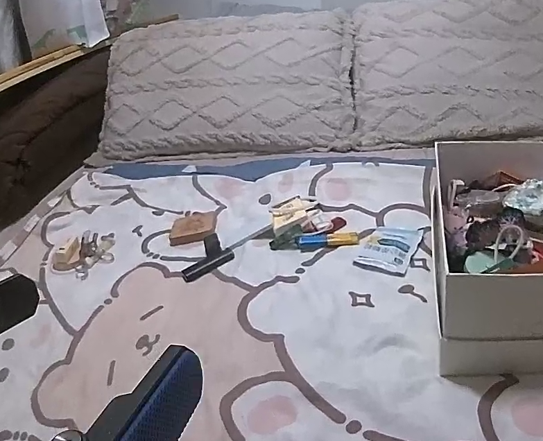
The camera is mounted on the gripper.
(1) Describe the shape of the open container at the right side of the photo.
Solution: It is a rectangular box with straight sides and an open top.
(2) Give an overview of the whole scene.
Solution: A bed or similar soft surface is covered with a cartoon-patterned cloth, with two textured pale cushions along the back. Several small items are spread across the cloth, and a white box full of assorted things stands on the right. Dark gripper parts show at the lower left.
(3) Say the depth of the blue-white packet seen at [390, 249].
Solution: 0.528 m.
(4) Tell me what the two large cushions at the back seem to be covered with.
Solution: Soft, textured fabric
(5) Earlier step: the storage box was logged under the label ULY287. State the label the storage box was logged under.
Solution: ULY287
